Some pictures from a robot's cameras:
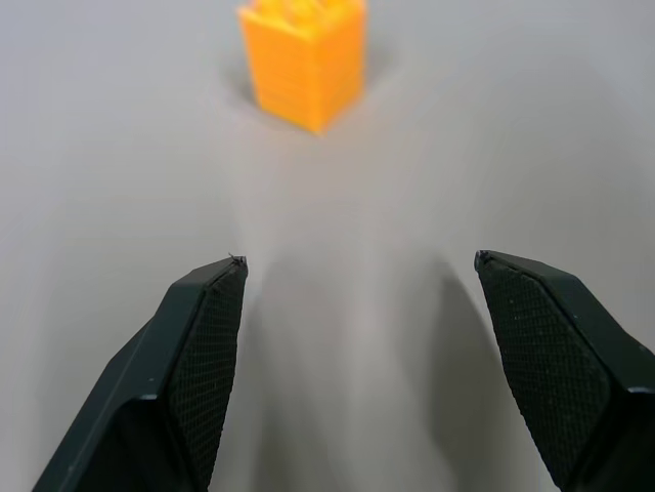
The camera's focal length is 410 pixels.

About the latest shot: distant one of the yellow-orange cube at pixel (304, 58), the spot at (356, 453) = The yellow-orange cube at pixel (304, 58)
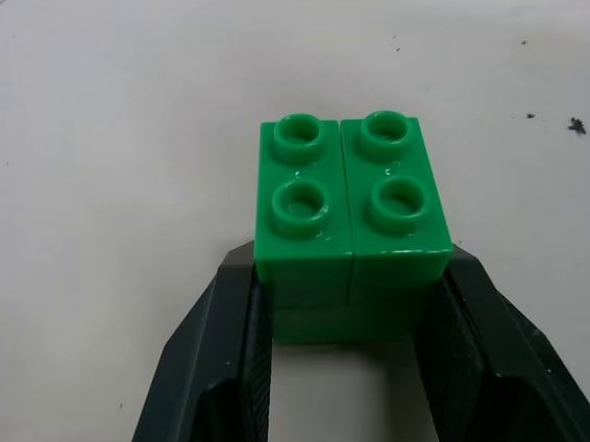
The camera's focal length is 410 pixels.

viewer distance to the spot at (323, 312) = 8.3 centimetres
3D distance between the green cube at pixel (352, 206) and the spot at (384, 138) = 2.0 centimetres
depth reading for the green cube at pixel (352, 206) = 7.5 centimetres
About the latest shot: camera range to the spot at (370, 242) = 7.0 centimetres
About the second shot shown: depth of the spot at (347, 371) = 8.6 centimetres
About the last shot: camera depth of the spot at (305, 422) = 8.3 centimetres
